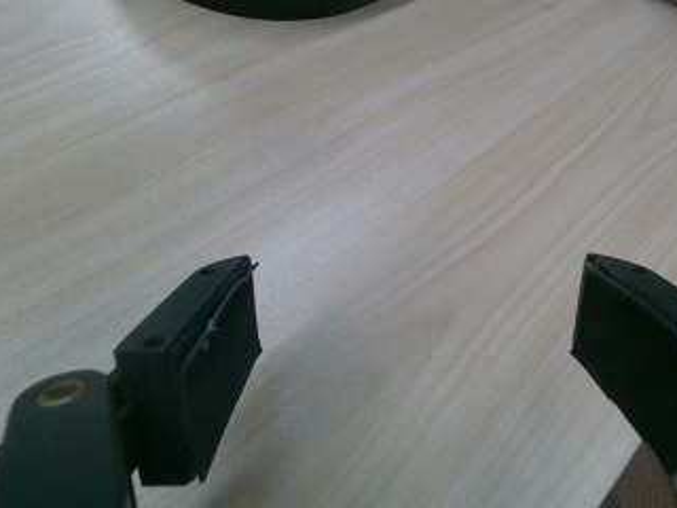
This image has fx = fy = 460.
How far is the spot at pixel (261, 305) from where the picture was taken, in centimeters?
14.2 cm

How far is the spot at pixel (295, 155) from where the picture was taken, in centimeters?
16.7 cm

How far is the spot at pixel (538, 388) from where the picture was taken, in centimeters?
14.3 cm

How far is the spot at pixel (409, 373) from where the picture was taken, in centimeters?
14.0 cm

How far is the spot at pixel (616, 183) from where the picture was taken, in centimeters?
18.5 cm

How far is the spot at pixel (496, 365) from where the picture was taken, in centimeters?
14.5 cm

